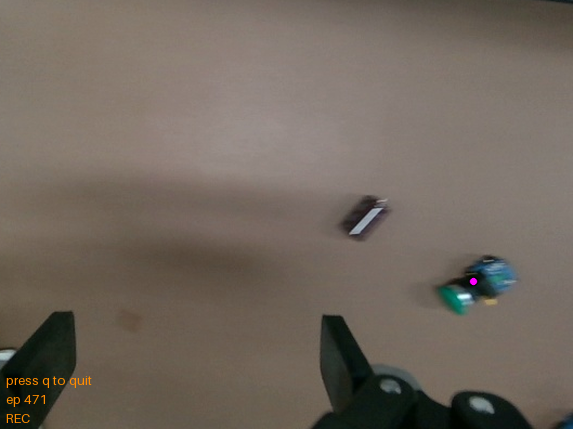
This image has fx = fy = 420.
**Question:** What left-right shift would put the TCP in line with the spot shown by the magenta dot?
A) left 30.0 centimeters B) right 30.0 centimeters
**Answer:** B) right 30.0 centimeters

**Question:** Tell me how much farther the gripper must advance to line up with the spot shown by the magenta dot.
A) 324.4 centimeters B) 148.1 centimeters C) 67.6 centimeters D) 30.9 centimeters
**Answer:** D) 30.9 centimeters

